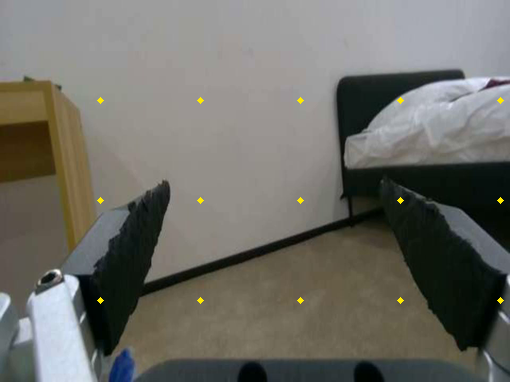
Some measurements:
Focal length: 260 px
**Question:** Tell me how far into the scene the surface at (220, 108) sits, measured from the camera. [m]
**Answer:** 1.62 m

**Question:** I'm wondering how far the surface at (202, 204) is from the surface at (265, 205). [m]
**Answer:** 0.42 m

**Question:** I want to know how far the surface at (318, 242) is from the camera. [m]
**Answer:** 1.74 m

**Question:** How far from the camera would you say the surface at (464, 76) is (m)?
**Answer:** 2.51 m

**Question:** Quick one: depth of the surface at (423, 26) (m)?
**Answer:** 2.28 m

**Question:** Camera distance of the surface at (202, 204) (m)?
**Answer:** 1.58 m

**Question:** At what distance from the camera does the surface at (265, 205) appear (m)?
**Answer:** 1.73 m

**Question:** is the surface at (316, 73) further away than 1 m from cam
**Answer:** Yes

